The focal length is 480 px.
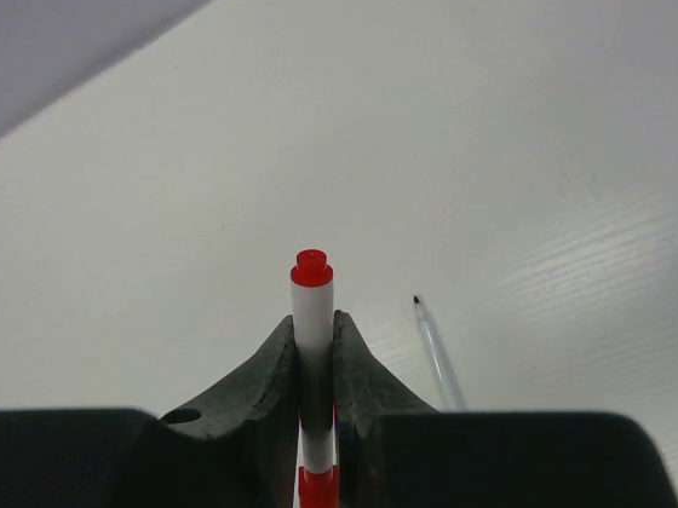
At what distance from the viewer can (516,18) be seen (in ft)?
1.08

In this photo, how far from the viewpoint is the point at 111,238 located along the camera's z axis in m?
0.41

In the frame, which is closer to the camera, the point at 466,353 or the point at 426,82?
the point at 466,353

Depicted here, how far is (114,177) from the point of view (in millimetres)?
418

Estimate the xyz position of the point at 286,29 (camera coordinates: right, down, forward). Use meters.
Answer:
(-0.042, -0.180, 0.386)

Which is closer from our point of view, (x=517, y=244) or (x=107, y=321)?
(x=517, y=244)

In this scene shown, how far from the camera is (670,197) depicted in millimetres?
284

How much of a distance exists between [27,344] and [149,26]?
0.30 meters

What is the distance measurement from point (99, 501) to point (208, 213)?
0.36m

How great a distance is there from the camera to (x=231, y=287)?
36.6 centimetres

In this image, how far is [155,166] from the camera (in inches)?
15.99

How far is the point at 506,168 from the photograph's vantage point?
0.32 meters

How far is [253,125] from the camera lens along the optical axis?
1.252 feet

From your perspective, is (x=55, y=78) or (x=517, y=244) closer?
(x=517, y=244)

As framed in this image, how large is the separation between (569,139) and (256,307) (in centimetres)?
24.4

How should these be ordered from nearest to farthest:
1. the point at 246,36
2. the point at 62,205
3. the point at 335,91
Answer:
the point at 335,91 < the point at 246,36 < the point at 62,205

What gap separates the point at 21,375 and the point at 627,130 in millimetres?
514

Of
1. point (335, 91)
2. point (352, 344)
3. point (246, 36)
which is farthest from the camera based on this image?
point (246, 36)

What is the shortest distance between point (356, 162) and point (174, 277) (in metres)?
0.17

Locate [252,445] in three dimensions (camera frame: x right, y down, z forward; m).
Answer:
(-0.011, 0.024, 0.060)

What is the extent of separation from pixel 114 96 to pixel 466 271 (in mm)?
348

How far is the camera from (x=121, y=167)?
1.370 feet

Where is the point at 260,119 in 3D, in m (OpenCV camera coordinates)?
(-0.062, -0.107, 0.380)
